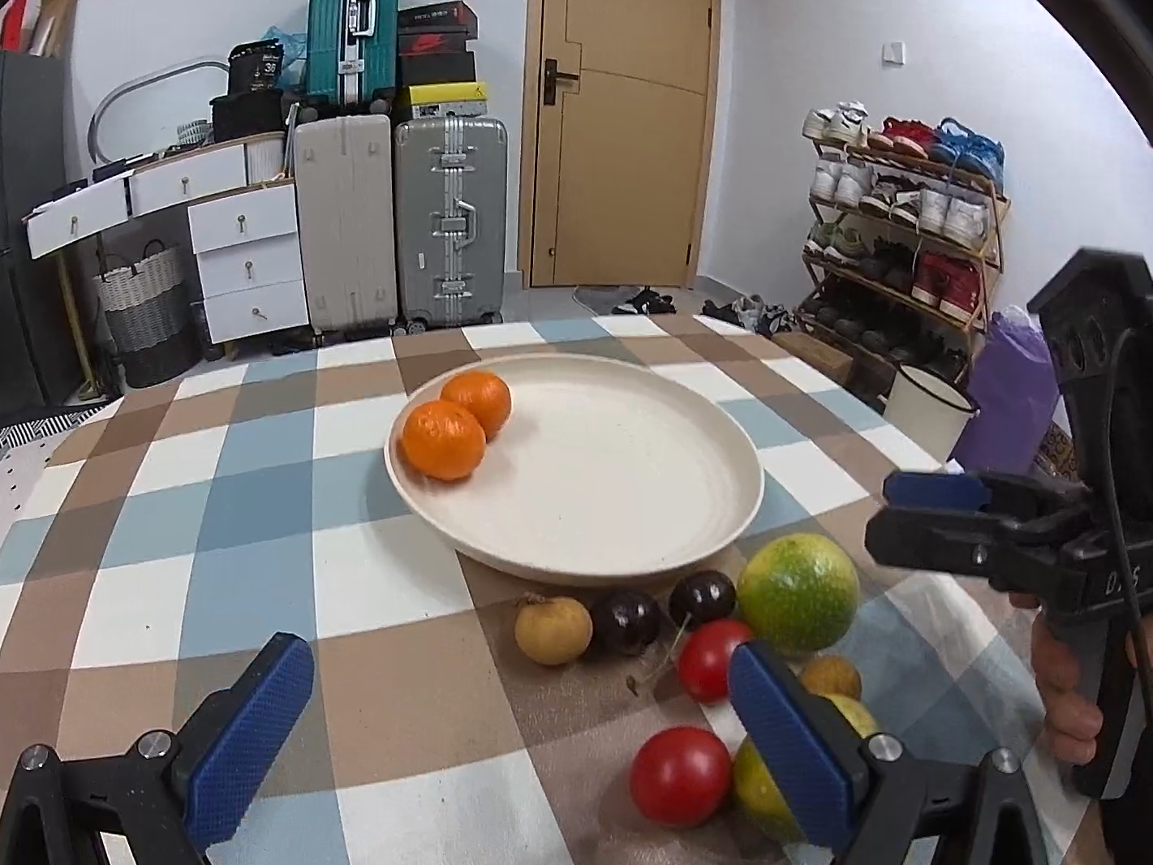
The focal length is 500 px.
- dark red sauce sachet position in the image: not found
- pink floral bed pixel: no pink floral bed in view
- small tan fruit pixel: (552, 630)
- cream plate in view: true
